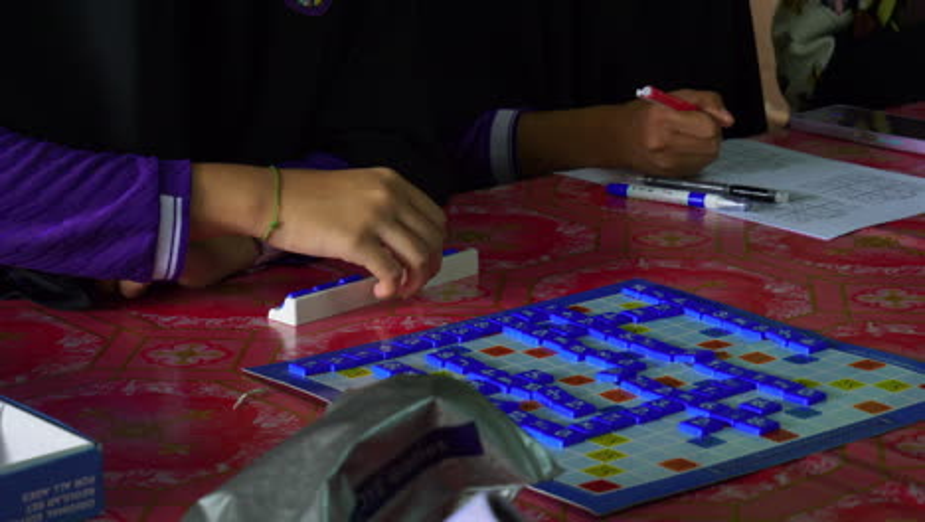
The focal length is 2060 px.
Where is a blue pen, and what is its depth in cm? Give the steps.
Location: (676, 196)
Opposite edges: (607, 188), (750, 206)
Apparent size = √((750 − 607)² + (206 − 188)²) = 144 px
Real size ≈ 11.9 cm
Distance from the camera = focal length × real size ÷ apparent size = 2060 × 11.9 ÷ 144 = 170.2 cm
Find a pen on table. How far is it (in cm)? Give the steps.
Location: (716, 188)
Opposite edges: (627, 176), (789, 198)
Apparent size = √((789 − 627)² + (198 − 176)²) = 163 px
Real size ≈ 13.6 cm
Distance from the camera = focal length × real size ÷ apparent size = 2060 × 13.6 ÷ 163 = 171.9 cm
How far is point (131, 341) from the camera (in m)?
1.389
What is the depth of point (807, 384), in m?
1.325
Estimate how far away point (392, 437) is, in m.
1.011
